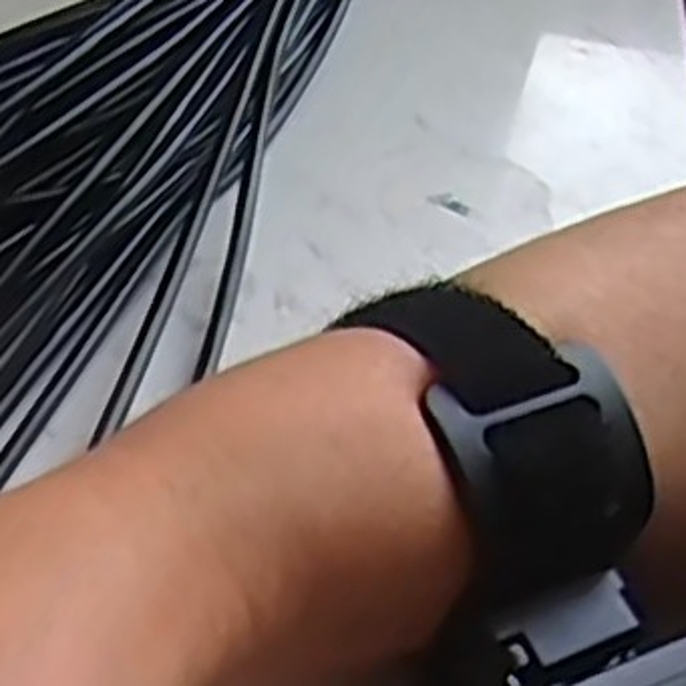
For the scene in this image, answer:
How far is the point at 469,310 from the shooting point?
22.3 cm

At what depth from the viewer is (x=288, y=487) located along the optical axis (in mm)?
183

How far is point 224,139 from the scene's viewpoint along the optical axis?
32.8cm

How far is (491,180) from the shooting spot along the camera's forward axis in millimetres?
367

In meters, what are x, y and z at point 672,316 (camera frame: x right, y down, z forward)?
(0.060, -0.005, 0.231)

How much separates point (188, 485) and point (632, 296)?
97 mm

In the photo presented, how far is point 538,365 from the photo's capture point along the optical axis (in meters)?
0.212

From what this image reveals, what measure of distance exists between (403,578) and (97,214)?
0.489ft

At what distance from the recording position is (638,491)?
0.701ft

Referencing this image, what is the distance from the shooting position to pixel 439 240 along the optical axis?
34.7cm

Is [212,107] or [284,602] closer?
[284,602]

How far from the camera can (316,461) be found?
7.34 inches

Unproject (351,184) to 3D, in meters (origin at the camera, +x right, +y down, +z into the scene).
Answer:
(0.002, -0.047, 0.362)

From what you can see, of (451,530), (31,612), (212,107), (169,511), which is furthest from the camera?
(212,107)

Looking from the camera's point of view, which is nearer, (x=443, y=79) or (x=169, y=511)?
(x=169, y=511)

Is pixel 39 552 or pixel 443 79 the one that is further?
pixel 443 79

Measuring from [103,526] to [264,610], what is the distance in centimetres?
2.9

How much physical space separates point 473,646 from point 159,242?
5.50 inches

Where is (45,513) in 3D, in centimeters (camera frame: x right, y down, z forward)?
(-4.0, 2.3, 16.6)

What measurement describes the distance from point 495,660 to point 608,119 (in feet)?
0.771

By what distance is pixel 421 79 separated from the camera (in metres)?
0.394

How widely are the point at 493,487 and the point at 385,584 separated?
0.078ft

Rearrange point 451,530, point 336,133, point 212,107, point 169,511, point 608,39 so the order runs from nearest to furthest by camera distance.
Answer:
point 169,511 → point 451,530 → point 212,107 → point 336,133 → point 608,39
